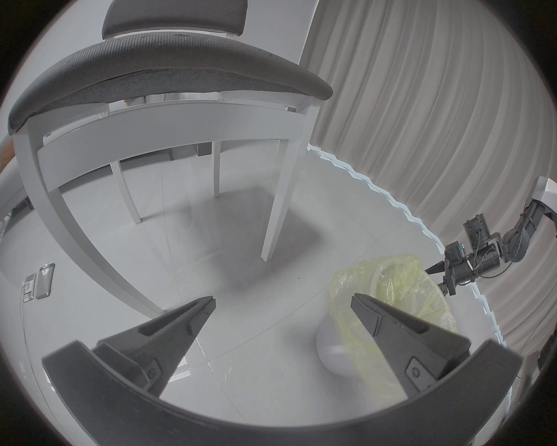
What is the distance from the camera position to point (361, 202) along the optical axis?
3.000 feet

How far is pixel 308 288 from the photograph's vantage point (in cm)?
41.9

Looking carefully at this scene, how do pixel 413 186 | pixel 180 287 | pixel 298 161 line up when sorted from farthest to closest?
pixel 413 186 > pixel 180 287 > pixel 298 161

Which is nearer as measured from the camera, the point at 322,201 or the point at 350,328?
the point at 350,328

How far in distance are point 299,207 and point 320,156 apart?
1.025 m

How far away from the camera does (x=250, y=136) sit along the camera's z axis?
0.161m

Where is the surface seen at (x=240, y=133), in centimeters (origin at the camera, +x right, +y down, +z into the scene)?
(-4.3, -10.1, 15.0)

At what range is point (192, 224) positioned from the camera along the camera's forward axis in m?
0.488

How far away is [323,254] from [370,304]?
18.75 inches

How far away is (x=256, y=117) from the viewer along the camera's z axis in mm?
147

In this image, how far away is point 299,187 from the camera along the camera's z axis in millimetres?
842

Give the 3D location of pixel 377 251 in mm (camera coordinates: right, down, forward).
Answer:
(451, 125, 606)

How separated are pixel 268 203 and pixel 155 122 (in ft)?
1.937

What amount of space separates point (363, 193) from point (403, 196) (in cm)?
40.6

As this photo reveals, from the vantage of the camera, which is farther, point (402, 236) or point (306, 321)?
point (402, 236)

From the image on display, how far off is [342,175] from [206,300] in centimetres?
132.9

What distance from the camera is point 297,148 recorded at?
0.746 ft

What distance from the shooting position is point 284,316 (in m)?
0.348

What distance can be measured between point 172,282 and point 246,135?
0.403m

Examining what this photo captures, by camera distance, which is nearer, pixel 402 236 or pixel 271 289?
pixel 271 289

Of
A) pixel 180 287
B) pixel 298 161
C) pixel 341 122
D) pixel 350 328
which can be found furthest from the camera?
pixel 341 122

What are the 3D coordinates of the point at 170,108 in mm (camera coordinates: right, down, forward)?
(-89, -94, 86)

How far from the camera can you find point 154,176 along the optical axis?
25.01 inches
